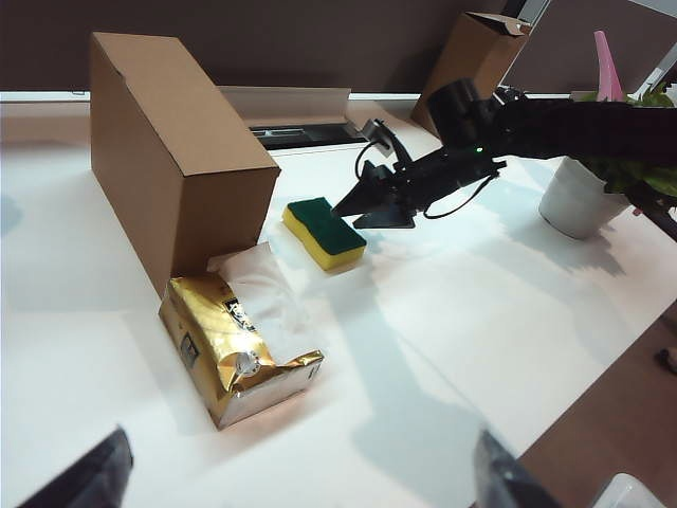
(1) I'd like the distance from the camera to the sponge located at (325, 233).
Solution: 63.1 cm
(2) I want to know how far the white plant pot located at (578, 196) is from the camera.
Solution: 89.8 cm
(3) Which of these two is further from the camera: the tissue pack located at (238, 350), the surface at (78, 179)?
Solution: The surface at (78, 179)
